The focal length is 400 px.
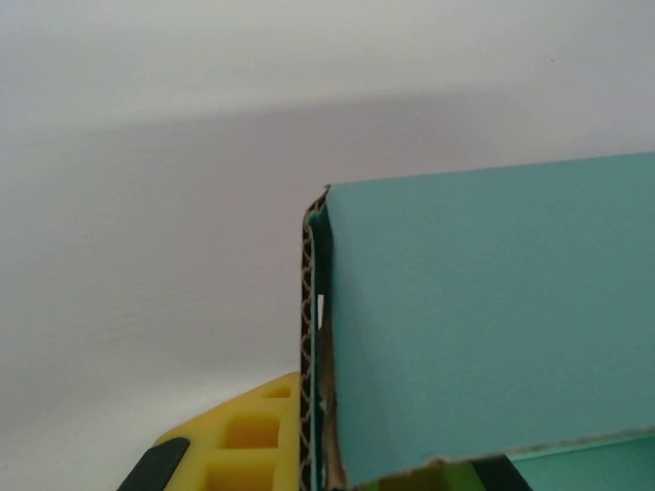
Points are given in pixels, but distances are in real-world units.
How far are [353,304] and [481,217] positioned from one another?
24 mm

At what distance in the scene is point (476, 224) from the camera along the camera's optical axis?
6.0 cm

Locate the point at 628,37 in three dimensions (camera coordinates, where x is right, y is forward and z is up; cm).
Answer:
(30.5, 39.8, 20.8)

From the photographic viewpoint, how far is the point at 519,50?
1.138ft

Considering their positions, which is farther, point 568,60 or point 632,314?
point 568,60

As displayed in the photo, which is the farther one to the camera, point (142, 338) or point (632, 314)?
point (142, 338)

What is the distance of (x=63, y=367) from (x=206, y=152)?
5.13 inches

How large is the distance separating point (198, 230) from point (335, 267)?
16.8cm

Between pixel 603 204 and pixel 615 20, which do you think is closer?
pixel 603 204

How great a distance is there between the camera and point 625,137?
1.115 ft

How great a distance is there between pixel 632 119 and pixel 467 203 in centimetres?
39.7

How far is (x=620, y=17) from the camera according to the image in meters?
0.408

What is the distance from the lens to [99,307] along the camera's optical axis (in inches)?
7.40

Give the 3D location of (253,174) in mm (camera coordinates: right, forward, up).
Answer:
(-42, 235, 42)

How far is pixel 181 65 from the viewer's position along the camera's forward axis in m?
0.250

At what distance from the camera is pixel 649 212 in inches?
2.46

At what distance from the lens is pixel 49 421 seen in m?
0.167
